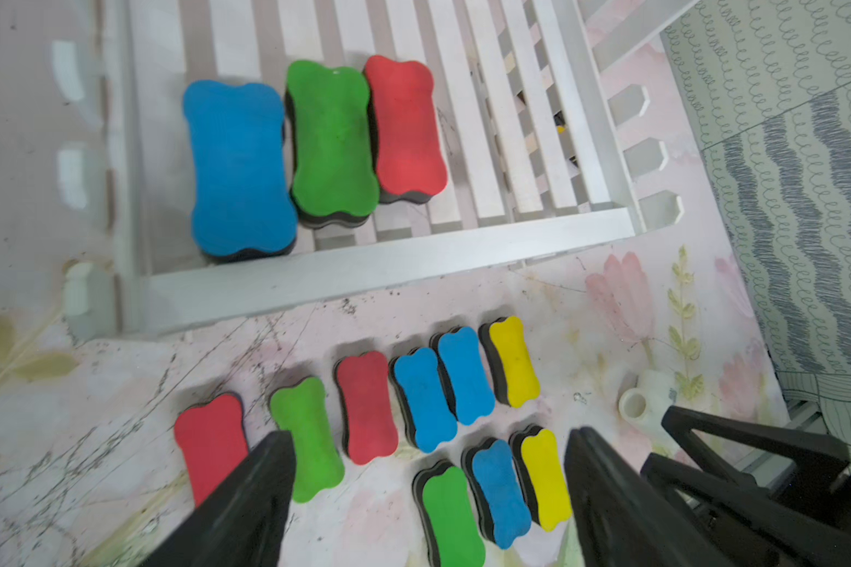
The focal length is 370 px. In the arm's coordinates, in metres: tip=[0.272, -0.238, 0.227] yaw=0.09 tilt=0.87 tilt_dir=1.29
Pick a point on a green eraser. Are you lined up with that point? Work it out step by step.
Green eraser: pixel (296, 404)
Where the gripper would land if lowered vertically: (325, 400)
Error right in the image: about -0.019 m
Error up in the image: about -0.001 m
Image right, in the arm's axes = (cos(yaw), sin(yaw)) = (cos(0.09), sin(0.09)) = (0.996, 0.090)
Image up, in the arm's axes = (-sin(yaw), cos(yaw)) = (-0.090, 0.996)
Move = error right * image right + error up * image up = -0.019 * (0.996, 0.090) + (-0.001) * (-0.090, 0.996) = (-0.019, -0.003) m
Target = tip + move = (0.272, -0.238) + (-0.019, -0.003) = (0.253, -0.241) m
Length of the move = sqrt((-0.019)^2 + (-0.003)^2) = 0.019 m
Lined up (within 0.02 m)? 0.019 < 0.02, so yes
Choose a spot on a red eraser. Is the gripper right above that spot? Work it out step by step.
Red eraser: pixel (209, 426)
Where the gripper would land if lowered vertically: (325, 400)
Error right in the image: about -0.070 m
Error up in the image: about -0.012 m
Image right, in the arm's axes = (cos(yaw), sin(yaw)) = (cos(0.09), sin(0.09)) = (0.996, 0.090)
Image up, in the arm's axes = (-sin(yaw), cos(yaw)) = (-0.090, 0.996)
Move = error right * image right + error up * image up = -0.070 * (0.996, 0.090) + (-0.012) * (-0.090, 0.996) = (-0.069, -0.018) m
Target = tip + move = (0.272, -0.238) + (-0.069, -0.018) = (0.203, -0.256) m
Length of the move = sqrt((-0.069)^2 + (-0.018)^2) = 0.071 m
Lined up (within 0.02 m)? 0.071 >= 0.02, so no
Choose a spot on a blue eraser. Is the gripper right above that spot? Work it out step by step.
Blue eraser: pixel (245, 219)
Where the gripper would land if lowered vertically: (325, 400)
Error right in the image: about -0.056 m
Error up in the image: about 0.072 m
Image right, in the arm's axes = (cos(yaw), sin(yaw)) = (cos(0.09), sin(0.09)) = (0.996, 0.090)
Image up, in the arm's axes = (-sin(yaw), cos(yaw)) = (-0.090, 0.996)
Move = error right * image right + error up * image up = -0.056 * (0.996, 0.090) + 0.072 * (-0.090, 0.996) = (-0.062, 0.067) m
Target = tip + move = (0.272, -0.238) + (-0.062, 0.067) = (0.210, -0.171) m
Length of the move = sqrt((-0.062)^2 + 0.067^2) = 0.091 m
Lined up (within 0.02 m)? 0.091 >= 0.02, so no
